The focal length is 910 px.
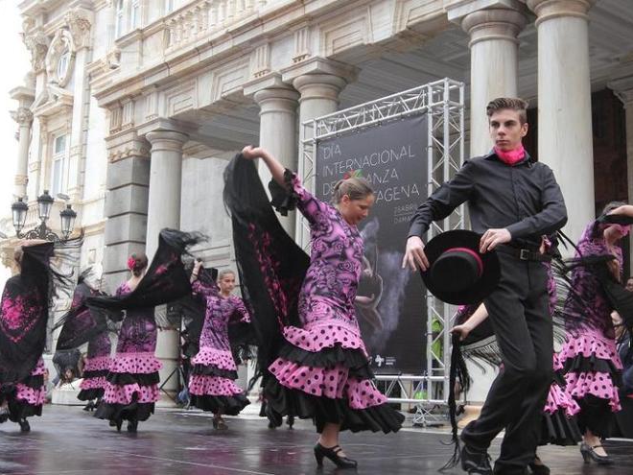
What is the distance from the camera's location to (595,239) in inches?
273

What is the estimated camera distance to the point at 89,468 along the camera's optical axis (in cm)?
553

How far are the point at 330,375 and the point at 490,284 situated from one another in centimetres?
167

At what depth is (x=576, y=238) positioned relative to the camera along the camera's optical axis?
1128 centimetres

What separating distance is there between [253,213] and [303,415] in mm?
1467

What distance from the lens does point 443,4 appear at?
13.4 metres

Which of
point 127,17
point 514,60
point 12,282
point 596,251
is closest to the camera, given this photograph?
point 596,251

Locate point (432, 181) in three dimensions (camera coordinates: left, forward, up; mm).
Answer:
(-1518, 11928, 731)

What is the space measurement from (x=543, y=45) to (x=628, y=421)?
4.96m

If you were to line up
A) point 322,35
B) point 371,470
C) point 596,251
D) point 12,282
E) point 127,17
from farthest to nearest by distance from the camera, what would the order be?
point 127,17
point 322,35
point 12,282
point 596,251
point 371,470

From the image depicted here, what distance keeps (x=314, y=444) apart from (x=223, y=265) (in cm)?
1589

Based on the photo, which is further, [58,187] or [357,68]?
[58,187]

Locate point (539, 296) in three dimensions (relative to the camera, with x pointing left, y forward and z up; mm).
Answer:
(-1187, 4837, -312)

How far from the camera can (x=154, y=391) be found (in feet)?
33.8

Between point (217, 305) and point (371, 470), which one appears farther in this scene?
point (217, 305)

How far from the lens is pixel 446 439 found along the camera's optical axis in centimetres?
933

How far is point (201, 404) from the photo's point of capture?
37.2ft

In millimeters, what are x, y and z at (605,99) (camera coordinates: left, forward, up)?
(-5562, 17477, 2656)

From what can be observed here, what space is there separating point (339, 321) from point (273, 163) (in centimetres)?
116

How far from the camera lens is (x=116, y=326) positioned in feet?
35.4

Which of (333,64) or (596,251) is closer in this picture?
(596,251)

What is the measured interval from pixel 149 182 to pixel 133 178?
351 millimetres

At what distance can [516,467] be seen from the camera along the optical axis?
188 inches
